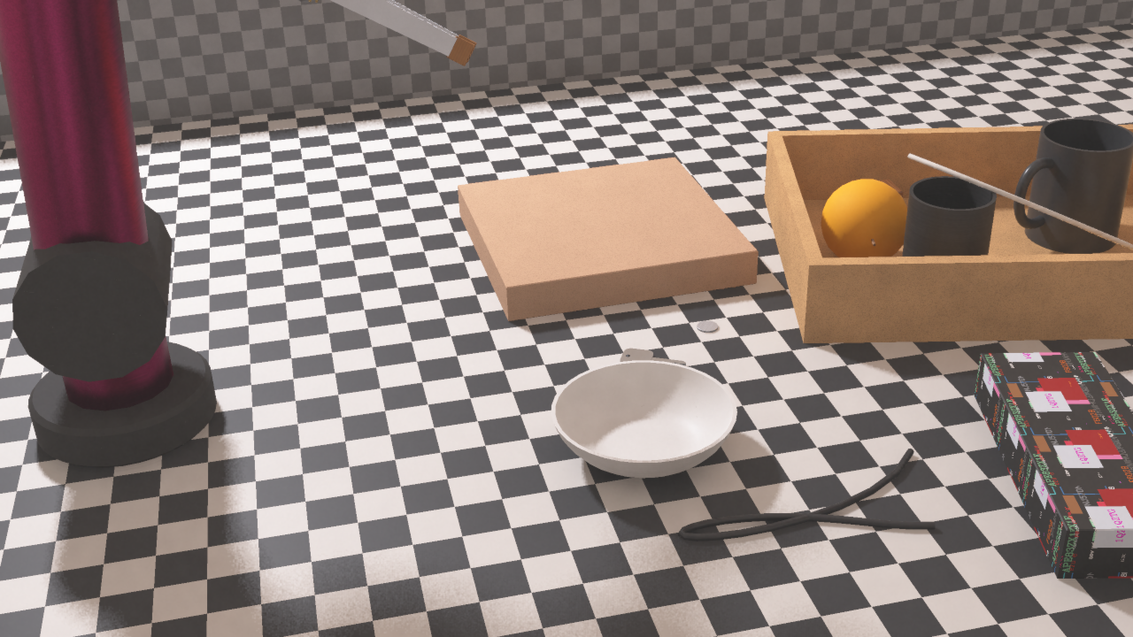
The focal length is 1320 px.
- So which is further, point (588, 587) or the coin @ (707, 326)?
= coin @ (707, 326)
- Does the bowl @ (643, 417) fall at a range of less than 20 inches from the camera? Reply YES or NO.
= NO
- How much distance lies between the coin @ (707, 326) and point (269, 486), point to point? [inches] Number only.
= 15.9
